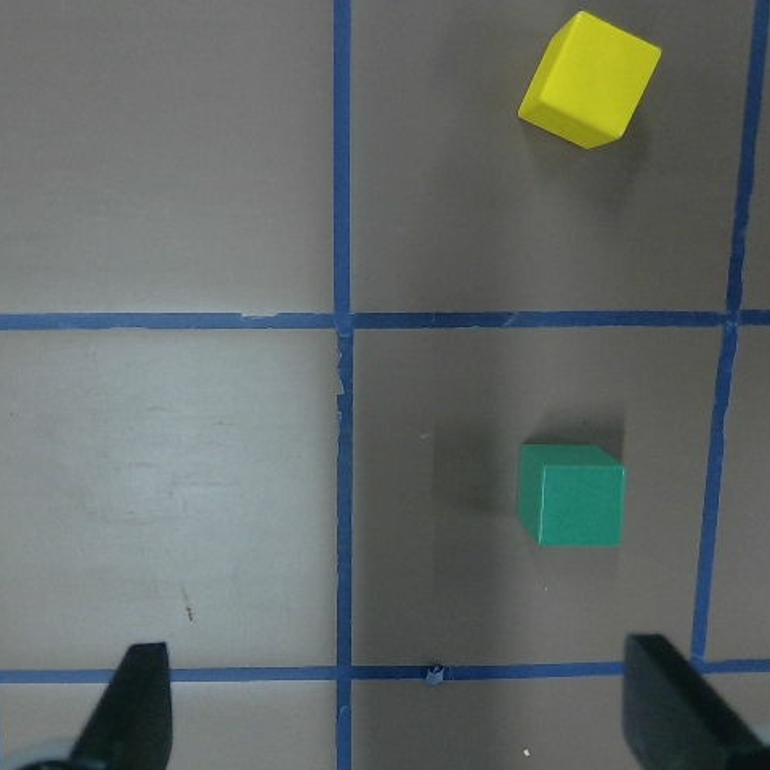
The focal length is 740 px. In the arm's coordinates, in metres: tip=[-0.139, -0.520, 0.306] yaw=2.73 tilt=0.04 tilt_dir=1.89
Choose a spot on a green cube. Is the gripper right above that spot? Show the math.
Green cube: pixel (570, 485)
Where the gripper would land: (344, 410)
Error right in the image: about 0.127 m
Error up in the image: about -0.038 m
Image right, in the arm's axes = (cos(yaw), sin(yaw)) = (cos(2.73), sin(2.73)) = (-0.916, 0.400)
Image up, in the arm's axes = (-sin(yaw), cos(yaw)) = (-0.400, -0.916)
Move = error right * image right + error up * image up = 0.127 * (-0.916, 0.400) + (-0.038) * (-0.400, -0.916) = (-0.101, 0.086) m
New position = tip + move = (-0.139, -0.520) + (-0.101, 0.086) = (-0.240, -0.434) m
Distance to move = sqrt((-0.101)^2 + 0.086^2) = 0.133 m
Lined up (within 0.02 m)? 0.133 >= 0.02, so no
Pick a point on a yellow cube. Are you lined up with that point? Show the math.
Yellow cube: pixel (594, 72)
Where the gripper would land: (344, 410)
Error right in the image: about 0.131 m
Error up in the image: about 0.184 m
Image right, in the arm's axes = (cos(yaw), sin(yaw)) = (cos(2.73), sin(2.73)) = (-0.916, 0.400)
Image up, in the arm's axes = (-sin(yaw), cos(yaw)) = (-0.400, -0.916)
Move = error right * image right + error up * image up = 0.131 * (-0.916, 0.400) + 0.184 * (-0.400, -0.916) = (-0.194, -0.116) m
New position = tip + move = (-0.139, -0.520) + (-0.194, -0.116) = (-0.333, -0.636) m
Distance to move = sqrt((-0.194)^2 + (-0.116)^2) = 0.226 m
Lined up (within 0.02 m)? 0.226 >= 0.02, so no
